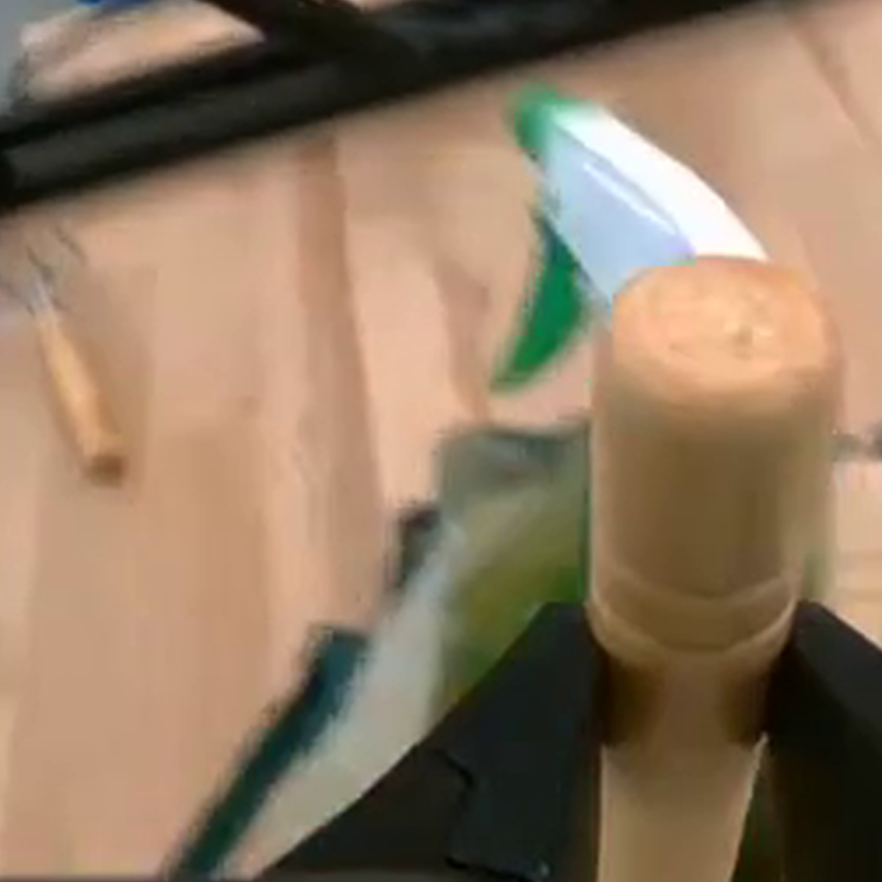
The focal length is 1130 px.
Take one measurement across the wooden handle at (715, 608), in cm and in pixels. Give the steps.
Actual size ≈ 1.6 cm
Edge pixels: (589, 607), (792, 610)
Apparent size = √((792 − 589)² + (610 − 607)²) = 203 px
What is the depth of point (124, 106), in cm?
60.6
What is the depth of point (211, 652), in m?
0.400
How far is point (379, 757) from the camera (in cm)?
20.5
